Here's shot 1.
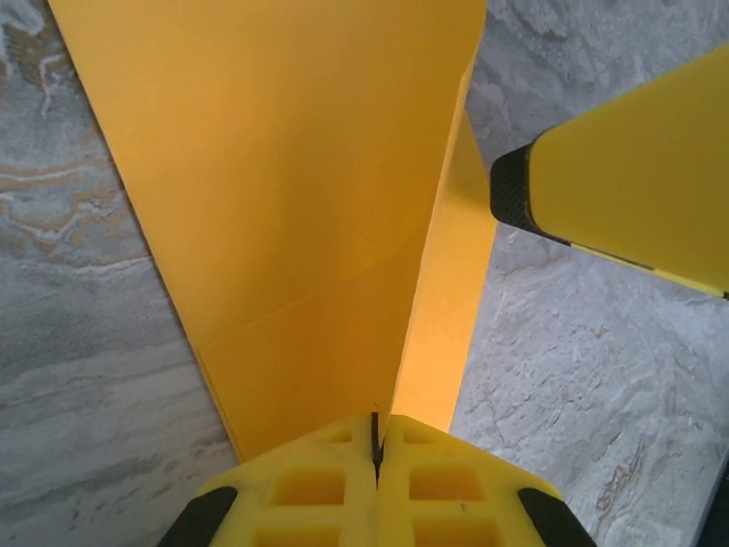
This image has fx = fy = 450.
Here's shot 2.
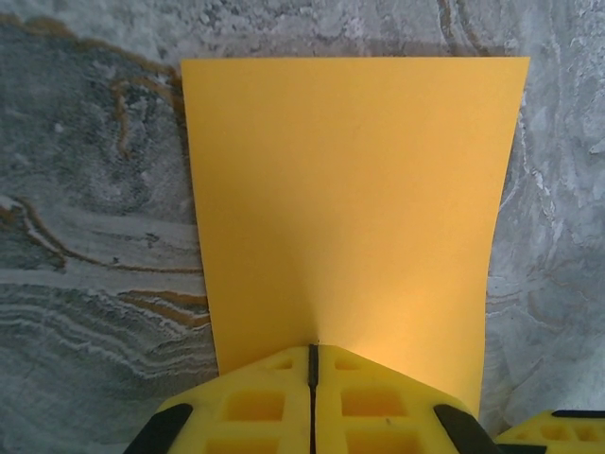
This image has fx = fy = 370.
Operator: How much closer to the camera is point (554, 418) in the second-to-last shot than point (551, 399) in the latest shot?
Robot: 3.6cm
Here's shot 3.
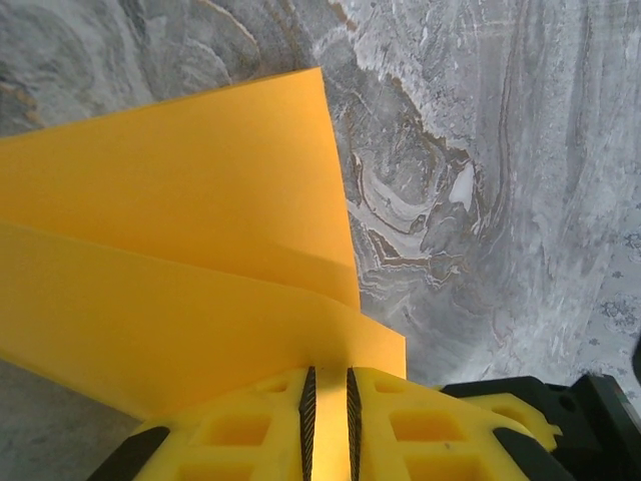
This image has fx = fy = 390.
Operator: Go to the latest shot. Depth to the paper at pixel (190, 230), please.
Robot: about 7.1cm
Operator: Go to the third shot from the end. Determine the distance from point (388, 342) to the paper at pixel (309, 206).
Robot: about 3.9cm
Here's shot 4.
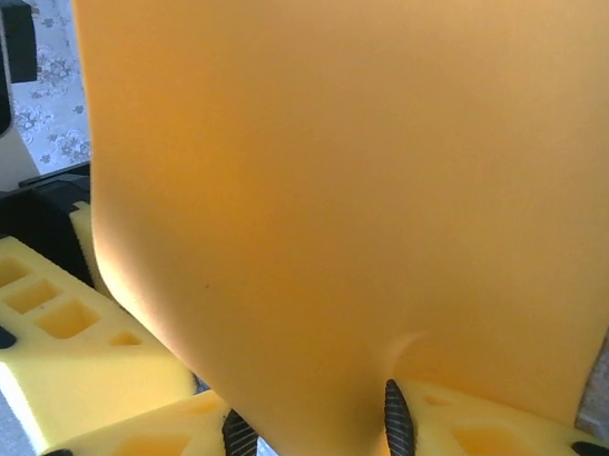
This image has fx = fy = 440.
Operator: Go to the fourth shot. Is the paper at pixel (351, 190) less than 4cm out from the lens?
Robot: no
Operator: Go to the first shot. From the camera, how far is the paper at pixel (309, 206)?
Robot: about 10.0cm
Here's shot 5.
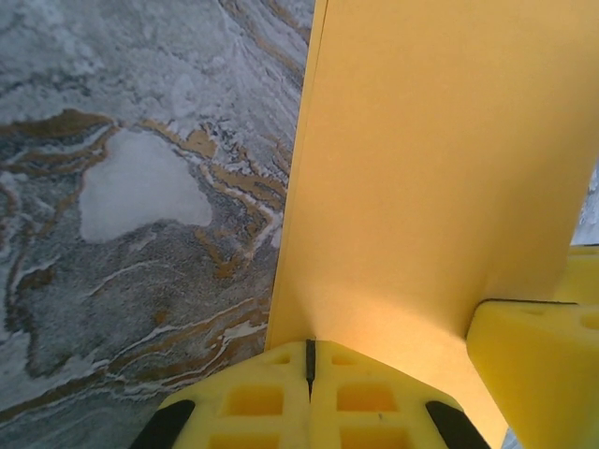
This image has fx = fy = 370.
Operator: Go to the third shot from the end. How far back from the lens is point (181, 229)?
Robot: about 7.0cm
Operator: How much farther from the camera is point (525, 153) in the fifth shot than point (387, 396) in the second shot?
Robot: 2.5cm
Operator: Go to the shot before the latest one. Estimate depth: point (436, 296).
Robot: about 7.6cm
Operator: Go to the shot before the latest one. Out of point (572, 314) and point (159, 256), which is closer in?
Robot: point (572, 314)
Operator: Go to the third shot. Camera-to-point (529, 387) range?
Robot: about 14.0cm
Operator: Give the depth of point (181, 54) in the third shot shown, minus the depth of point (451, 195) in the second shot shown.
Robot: -3.9cm
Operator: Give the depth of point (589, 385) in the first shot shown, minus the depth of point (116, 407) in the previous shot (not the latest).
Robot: 8.0cm
